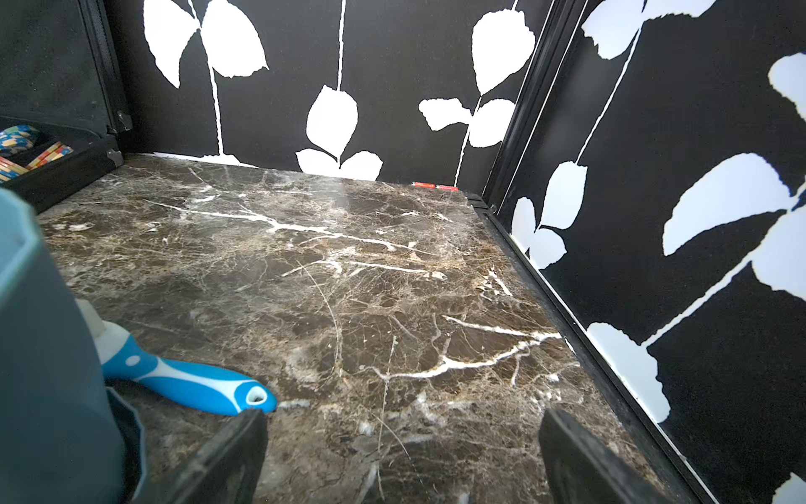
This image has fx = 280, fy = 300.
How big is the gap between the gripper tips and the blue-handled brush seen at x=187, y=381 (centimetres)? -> 14.6 cm, roughly.
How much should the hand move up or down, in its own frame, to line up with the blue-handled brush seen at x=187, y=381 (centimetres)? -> Move 4.7 cm down.
